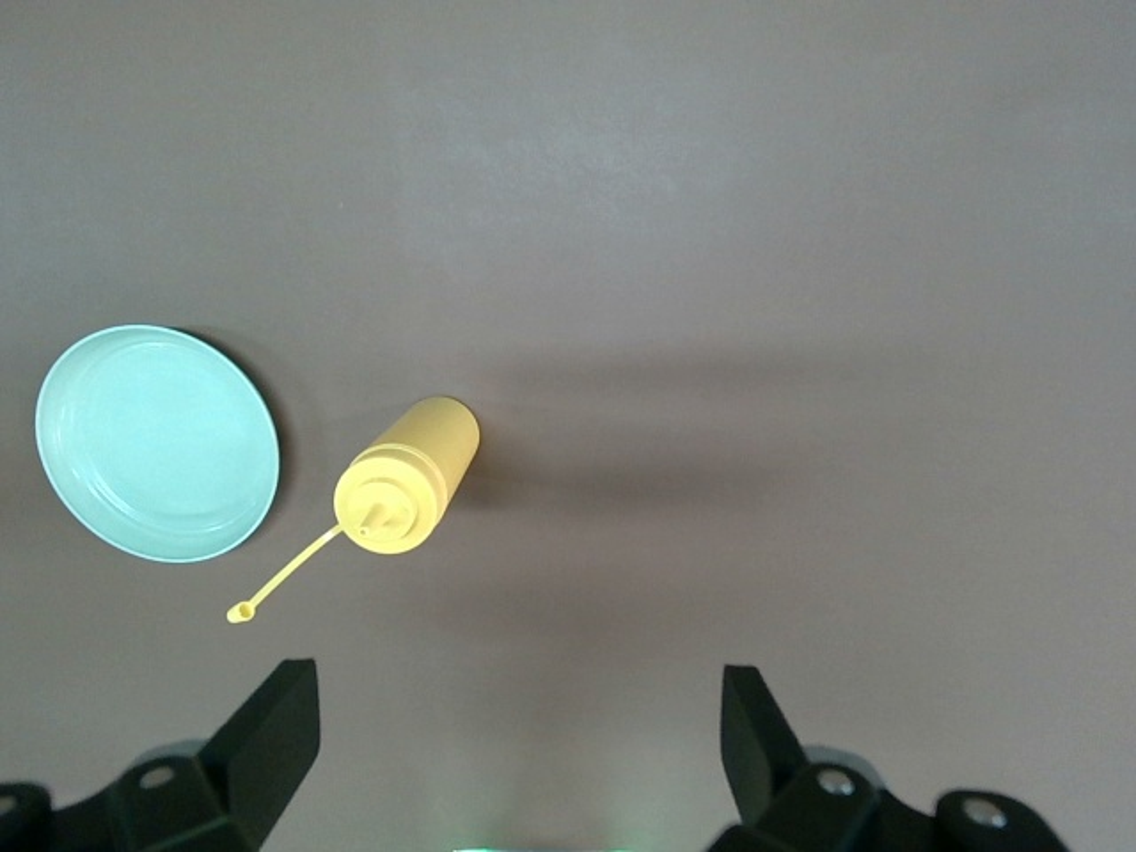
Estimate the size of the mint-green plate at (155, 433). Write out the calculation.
Actual size ≈ 19.8 cm
Opposite edges: (66, 352), (249, 535)
Size in pixels = √((249 - 66)² + (535 - 352)²) = 259 px
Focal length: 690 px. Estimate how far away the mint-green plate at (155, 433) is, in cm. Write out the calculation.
Distance from the camera = focal length · actual size / size in pixels = 690 · 19.8 / 259 = 52.7 cm
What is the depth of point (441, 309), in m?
0.53
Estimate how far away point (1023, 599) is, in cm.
57.4
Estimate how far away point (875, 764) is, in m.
0.62
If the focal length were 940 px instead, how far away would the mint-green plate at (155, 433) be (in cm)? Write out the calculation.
Distance from the camera = focal length · actual size / size in pixels = 940 · 19.8 / 259 = 71.9 cm
